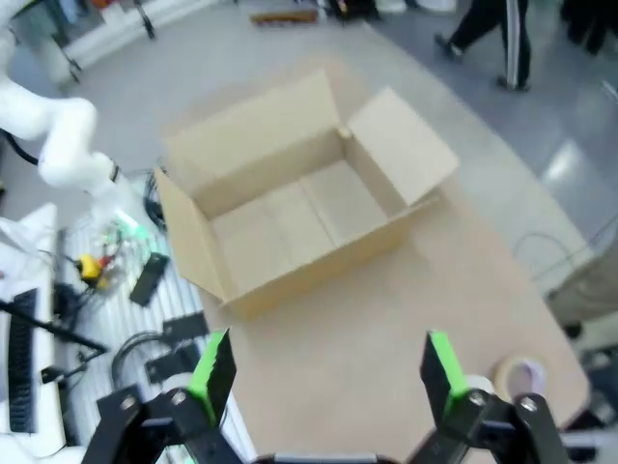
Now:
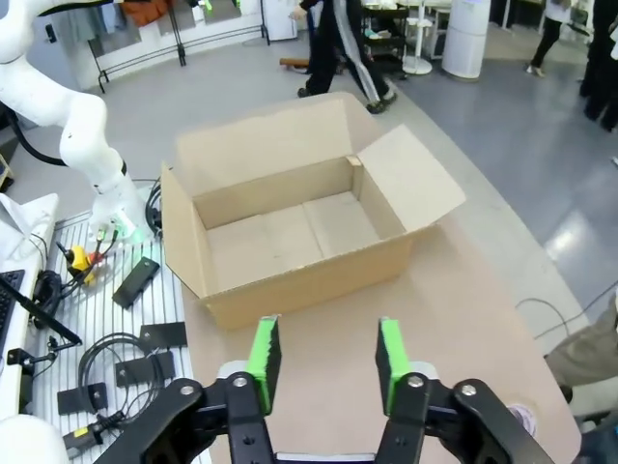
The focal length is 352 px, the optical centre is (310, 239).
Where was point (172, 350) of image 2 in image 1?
[196, 340]
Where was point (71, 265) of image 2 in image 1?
[82, 274]
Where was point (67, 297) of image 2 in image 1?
[84, 306]
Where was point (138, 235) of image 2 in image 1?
[142, 231]
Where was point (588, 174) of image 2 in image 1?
[577, 100]
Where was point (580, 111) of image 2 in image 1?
[563, 36]
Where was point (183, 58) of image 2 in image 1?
[152, 31]
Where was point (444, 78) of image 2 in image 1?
[420, 14]
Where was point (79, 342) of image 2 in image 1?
[106, 349]
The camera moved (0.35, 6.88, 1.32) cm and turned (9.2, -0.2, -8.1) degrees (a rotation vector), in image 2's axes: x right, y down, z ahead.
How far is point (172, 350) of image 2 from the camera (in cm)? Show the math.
Match in image 1: (196, 340)
Lens distortion: too large to triangulate
Estimated depth ≈ 72.1 cm
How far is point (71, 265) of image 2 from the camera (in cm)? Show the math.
Match in image 1: (82, 274)
Lens distortion: too large to triangulate
Estimated depth ≈ 79.3 cm
